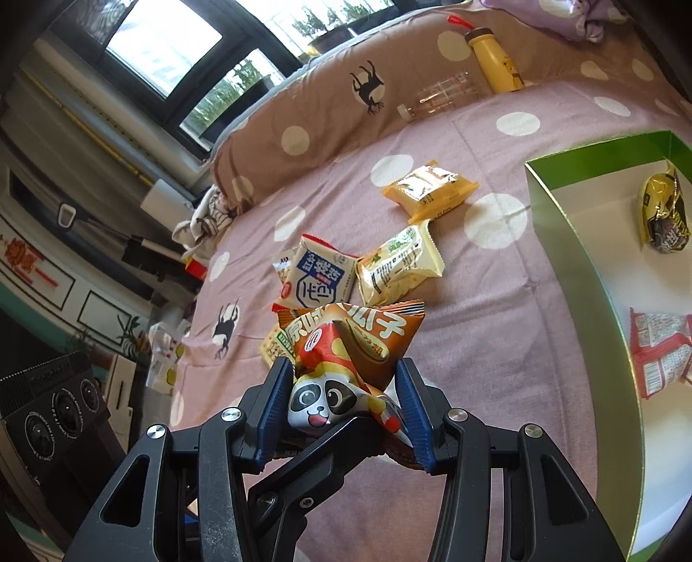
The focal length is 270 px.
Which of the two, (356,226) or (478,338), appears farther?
(356,226)

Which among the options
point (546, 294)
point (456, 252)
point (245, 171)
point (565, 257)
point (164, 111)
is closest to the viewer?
point (565, 257)

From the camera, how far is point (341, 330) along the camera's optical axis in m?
0.103

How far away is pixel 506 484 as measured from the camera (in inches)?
2.15

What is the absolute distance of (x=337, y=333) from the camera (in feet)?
0.333

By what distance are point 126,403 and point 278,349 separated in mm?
1952

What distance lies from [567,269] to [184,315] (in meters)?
1.887

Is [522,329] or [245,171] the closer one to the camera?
[522,329]

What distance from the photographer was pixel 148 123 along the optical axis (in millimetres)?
823

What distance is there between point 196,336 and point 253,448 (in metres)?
0.437

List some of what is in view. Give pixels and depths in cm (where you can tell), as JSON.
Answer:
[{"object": "gold-wrapped snack", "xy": [662, 212]}, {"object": "red-and-white panda packet", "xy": [329, 398], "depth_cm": 8.6}, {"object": "green box", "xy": [562, 225], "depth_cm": 11.1}, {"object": "red packet", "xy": [658, 350]}]

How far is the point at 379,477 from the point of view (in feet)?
0.529

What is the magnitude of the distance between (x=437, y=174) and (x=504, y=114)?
0.190m

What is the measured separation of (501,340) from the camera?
16.4 centimetres

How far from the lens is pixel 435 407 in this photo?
7.7 centimetres

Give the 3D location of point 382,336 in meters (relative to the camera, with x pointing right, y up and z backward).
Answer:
(0.016, -0.017, -0.111)

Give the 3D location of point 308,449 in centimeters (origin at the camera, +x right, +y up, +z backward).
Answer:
(-1.2, -5.0, -7.6)

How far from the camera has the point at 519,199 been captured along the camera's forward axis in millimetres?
204
